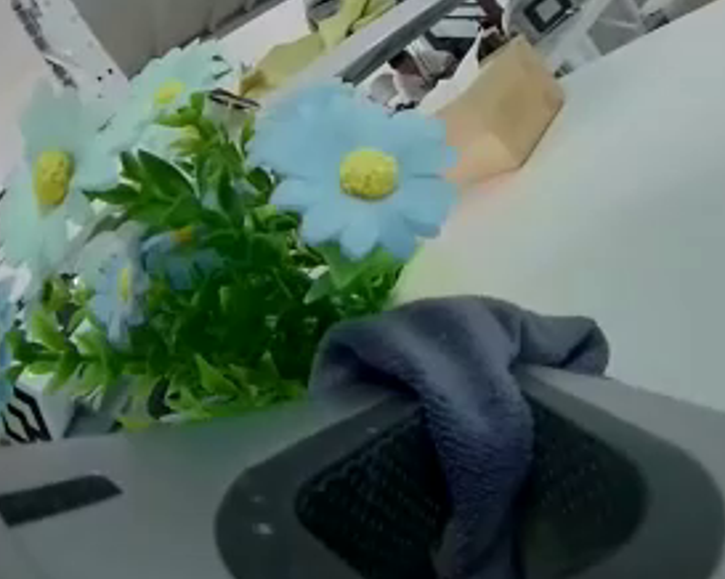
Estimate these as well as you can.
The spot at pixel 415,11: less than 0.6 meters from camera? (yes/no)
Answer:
No
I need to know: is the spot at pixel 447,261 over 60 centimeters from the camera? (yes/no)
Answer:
No
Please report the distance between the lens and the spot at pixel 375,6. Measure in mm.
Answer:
Approximately 793 millimeters
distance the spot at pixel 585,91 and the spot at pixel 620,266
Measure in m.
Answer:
Approximately 0.250 meters
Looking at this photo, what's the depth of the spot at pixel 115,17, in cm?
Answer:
Approximately 75.2 centimeters
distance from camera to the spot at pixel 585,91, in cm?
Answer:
Approximately 30.9 centimeters
